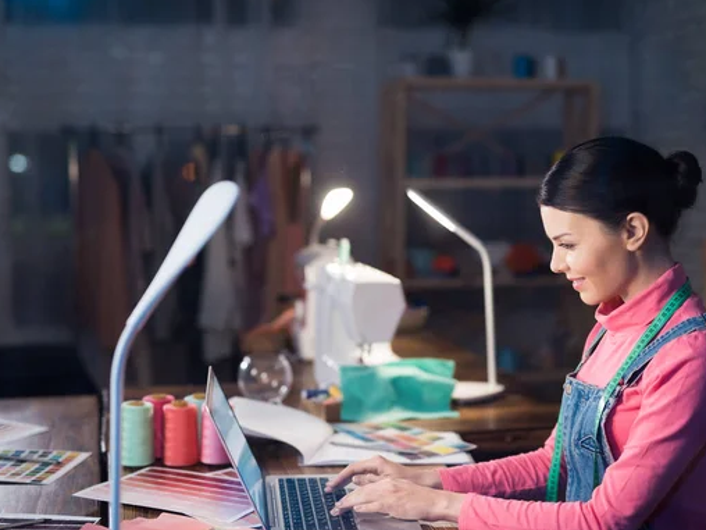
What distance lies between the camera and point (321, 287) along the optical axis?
2904mm

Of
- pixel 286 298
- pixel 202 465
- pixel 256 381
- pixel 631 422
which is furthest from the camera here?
pixel 286 298

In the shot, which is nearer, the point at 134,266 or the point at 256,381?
the point at 256,381

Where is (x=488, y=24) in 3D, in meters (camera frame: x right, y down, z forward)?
(0.69, -1.22, 5.33)

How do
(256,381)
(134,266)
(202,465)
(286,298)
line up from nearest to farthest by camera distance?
(202,465) < (256,381) < (286,298) < (134,266)

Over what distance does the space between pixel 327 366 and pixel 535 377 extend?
2.57 meters

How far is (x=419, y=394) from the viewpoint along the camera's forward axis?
247 centimetres

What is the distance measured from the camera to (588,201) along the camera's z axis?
161 centimetres

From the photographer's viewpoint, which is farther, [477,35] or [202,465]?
[477,35]

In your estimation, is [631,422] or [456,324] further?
[456,324]

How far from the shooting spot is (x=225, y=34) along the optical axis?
5.21 meters

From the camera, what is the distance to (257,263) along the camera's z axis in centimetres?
501

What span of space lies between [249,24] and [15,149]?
1.29m

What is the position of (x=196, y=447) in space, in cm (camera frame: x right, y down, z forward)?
(-30, 35, 203)

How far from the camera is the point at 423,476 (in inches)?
69.7

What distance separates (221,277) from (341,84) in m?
1.17

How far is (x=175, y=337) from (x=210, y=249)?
52 centimetres

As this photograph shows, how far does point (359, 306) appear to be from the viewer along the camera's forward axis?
2600 millimetres

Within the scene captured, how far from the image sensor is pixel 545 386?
511 cm

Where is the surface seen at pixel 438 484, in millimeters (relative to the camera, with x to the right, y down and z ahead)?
(143, 368, 1759)

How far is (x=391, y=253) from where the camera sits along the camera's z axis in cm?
501

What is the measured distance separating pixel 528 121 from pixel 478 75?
0.49 meters

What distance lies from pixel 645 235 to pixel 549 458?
1.55 ft
